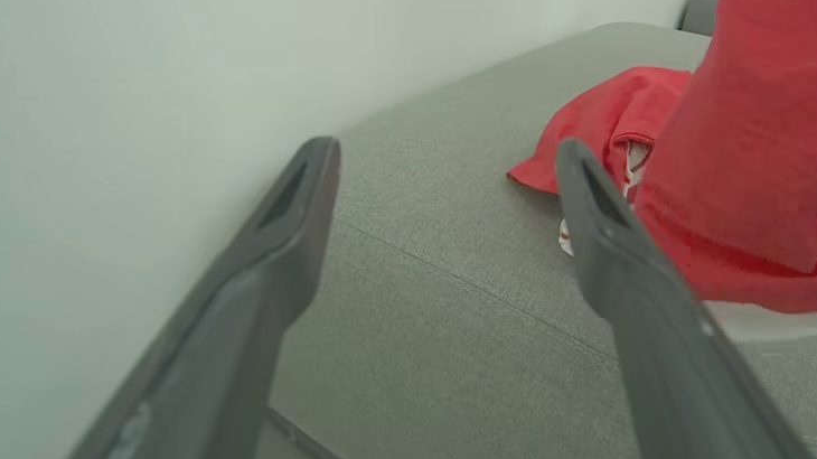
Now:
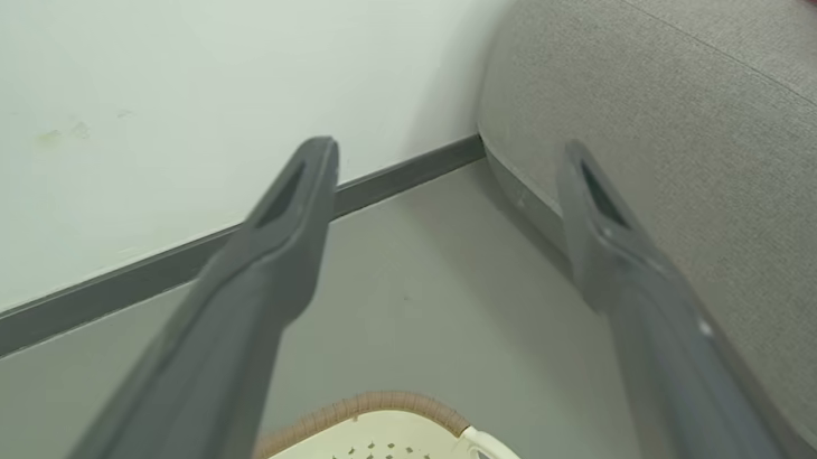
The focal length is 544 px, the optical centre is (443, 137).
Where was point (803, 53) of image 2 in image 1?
[496, 249]
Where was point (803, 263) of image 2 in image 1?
out of view
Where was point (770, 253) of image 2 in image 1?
out of view
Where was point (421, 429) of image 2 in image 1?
out of view
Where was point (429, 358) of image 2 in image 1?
out of view
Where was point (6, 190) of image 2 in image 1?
out of view
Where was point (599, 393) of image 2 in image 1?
out of view
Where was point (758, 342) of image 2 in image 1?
out of view
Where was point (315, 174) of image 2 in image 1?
on the gripper
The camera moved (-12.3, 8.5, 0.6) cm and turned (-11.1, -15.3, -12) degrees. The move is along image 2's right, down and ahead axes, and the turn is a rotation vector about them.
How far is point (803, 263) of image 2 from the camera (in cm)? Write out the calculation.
Match in image 1: out of view, so can't triangulate
Depth by eye ~ 36.4 cm
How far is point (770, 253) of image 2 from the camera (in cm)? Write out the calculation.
Match in image 1: out of view, so can't triangulate
Depth by eye ~ 37.9 cm
